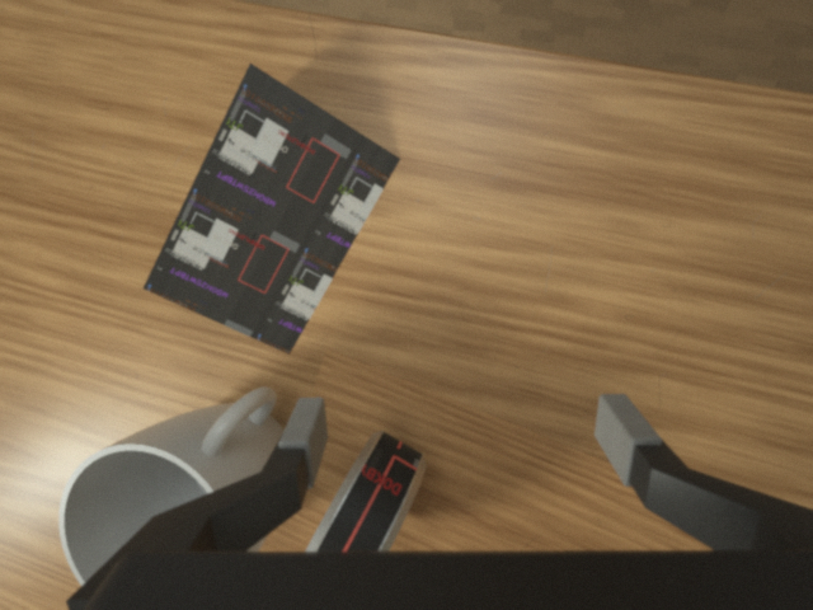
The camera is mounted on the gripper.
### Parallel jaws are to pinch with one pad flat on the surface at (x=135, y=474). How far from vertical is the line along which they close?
about 85 degrees

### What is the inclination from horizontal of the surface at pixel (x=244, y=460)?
about 87 degrees

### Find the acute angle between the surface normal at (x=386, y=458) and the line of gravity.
about 74 degrees

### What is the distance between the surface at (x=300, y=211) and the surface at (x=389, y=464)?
about 15.3 centimeters

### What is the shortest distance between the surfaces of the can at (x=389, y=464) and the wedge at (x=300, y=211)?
about 7.6 centimeters

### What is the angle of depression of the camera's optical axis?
about 78 degrees

